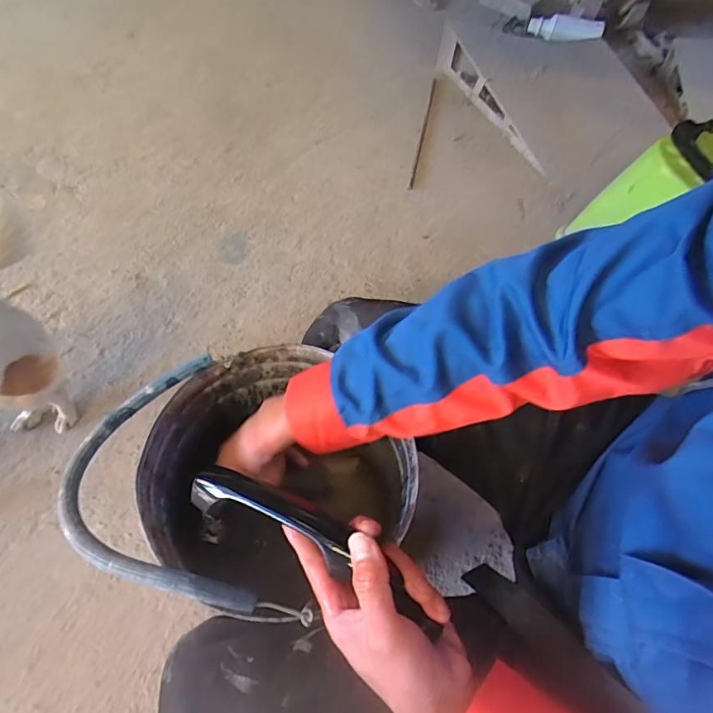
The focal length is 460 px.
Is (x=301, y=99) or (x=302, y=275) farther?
(x=301, y=99)

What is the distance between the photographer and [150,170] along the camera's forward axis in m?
1.128

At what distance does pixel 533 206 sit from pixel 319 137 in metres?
0.602

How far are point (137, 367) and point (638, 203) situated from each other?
104.1 centimetres

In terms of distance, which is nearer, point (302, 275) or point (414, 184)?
point (302, 275)

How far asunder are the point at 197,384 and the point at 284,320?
466mm

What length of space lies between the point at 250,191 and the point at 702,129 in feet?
3.073

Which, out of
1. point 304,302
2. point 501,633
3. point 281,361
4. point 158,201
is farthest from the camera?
point 158,201

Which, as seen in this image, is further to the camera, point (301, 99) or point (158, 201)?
point (301, 99)

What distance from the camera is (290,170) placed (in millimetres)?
1167

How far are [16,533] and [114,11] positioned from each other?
1.585 m

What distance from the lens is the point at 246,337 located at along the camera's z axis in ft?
3.045

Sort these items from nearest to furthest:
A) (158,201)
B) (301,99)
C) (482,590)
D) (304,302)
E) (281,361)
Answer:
(482,590)
(281,361)
(304,302)
(158,201)
(301,99)

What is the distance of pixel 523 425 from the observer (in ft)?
1.614

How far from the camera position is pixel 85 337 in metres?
0.877

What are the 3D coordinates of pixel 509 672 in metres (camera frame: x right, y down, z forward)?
(0.109, 0.225, 0.339)

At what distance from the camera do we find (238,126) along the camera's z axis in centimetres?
122.1

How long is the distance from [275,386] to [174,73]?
1.253 metres

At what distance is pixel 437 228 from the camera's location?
112.7cm

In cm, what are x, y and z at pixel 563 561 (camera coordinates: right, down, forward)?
(19.1, 18.9, 44.1)

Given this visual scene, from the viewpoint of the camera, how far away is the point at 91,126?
47.21 inches

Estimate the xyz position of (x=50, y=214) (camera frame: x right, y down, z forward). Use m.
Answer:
(-0.696, -0.323, 1.023)

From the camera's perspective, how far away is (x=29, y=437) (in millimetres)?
771
